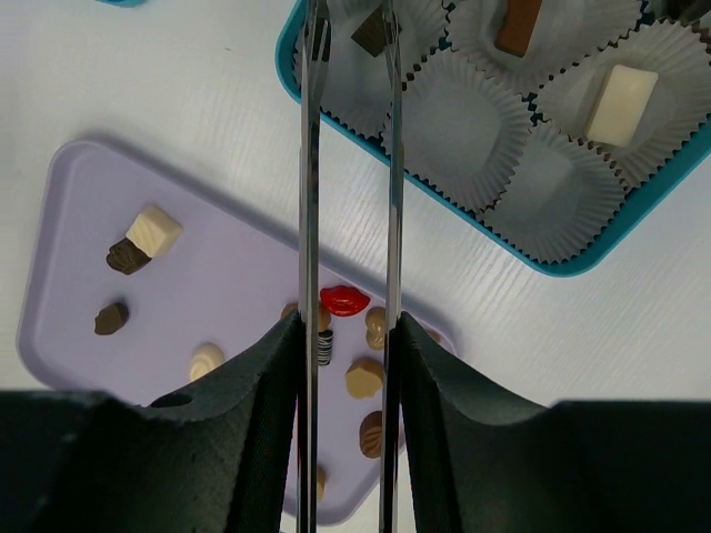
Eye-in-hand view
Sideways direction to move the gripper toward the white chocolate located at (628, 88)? Right
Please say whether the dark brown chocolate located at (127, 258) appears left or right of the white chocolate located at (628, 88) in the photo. Left
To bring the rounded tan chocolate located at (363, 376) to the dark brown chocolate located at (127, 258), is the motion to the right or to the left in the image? Left
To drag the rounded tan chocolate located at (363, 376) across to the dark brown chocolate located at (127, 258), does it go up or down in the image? Up
